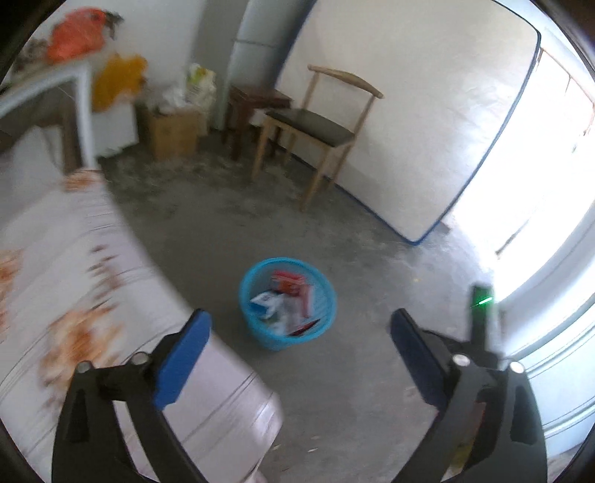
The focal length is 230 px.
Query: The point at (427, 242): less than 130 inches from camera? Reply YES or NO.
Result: YES
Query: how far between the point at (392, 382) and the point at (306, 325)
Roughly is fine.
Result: approximately 18 inches
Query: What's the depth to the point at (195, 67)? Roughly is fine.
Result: approximately 47 inches
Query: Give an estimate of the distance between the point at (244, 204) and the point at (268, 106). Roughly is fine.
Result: approximately 24 inches
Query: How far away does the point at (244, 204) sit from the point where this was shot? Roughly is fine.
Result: approximately 43 inches
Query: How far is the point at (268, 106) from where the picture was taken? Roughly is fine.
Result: approximately 44 inches
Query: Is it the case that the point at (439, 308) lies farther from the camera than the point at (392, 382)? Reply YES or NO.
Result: YES
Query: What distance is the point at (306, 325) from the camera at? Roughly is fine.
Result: approximately 24 inches
